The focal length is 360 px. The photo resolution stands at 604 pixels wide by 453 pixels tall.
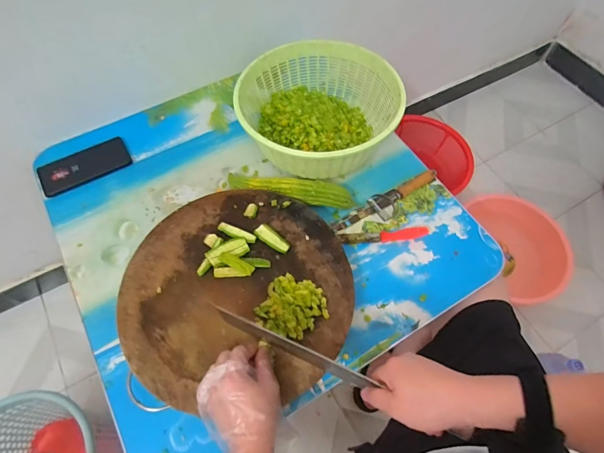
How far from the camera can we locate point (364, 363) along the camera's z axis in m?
0.545

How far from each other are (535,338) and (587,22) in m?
1.094

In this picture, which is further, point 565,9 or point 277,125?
point 565,9

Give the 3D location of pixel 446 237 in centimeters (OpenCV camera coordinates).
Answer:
(25.5, 2.0, 64.2)

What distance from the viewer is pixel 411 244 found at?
2.090ft

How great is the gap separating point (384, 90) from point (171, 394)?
1.981ft

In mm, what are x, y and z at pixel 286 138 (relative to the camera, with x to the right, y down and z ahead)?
(-28, -162, 674)

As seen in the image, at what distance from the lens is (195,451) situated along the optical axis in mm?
493

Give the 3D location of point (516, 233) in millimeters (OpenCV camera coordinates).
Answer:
(621, 19, 1057)

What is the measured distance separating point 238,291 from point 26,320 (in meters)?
0.847

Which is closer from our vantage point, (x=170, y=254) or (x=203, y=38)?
(x=170, y=254)

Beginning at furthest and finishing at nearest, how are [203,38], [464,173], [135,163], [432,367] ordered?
[464,173] → [203,38] → [135,163] → [432,367]

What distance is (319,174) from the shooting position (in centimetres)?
64.5

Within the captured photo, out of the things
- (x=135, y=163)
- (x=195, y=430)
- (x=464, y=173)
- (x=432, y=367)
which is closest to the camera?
(x=432, y=367)

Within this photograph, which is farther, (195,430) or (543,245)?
(543,245)

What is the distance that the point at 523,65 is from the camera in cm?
139.0

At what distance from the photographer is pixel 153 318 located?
52.2 centimetres

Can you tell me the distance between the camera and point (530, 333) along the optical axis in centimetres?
102.7

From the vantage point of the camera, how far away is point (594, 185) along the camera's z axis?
121.4 centimetres

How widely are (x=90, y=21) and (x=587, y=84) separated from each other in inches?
60.58

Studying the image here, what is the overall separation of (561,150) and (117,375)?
1470 mm

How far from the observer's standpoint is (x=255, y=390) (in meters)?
0.429

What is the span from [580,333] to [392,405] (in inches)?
36.08
